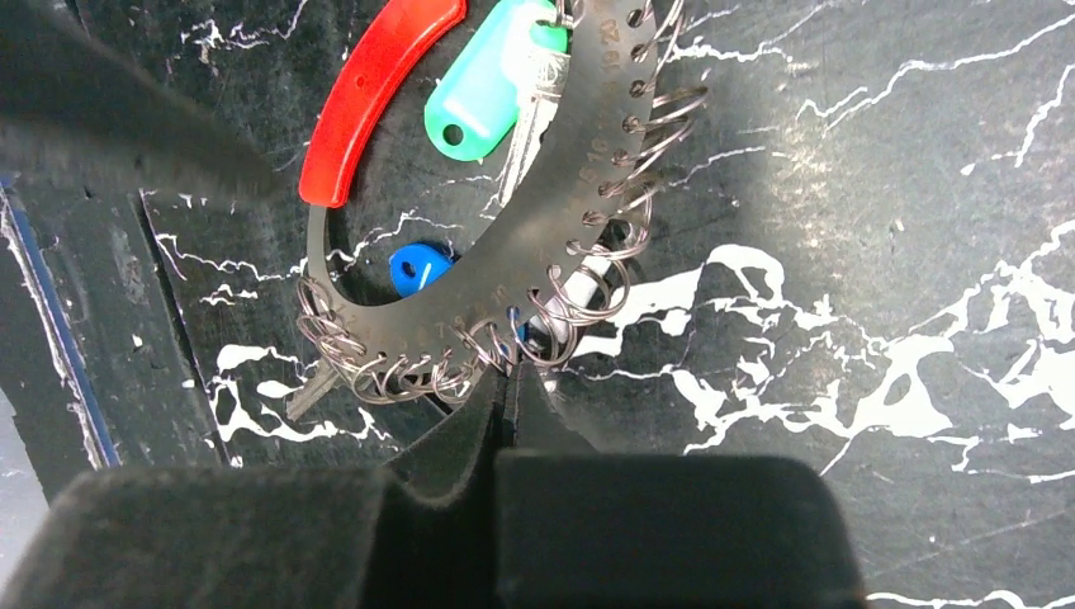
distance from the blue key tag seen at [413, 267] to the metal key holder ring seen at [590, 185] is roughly 6.5 cm
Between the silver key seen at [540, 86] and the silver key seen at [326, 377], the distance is 12.4 cm.
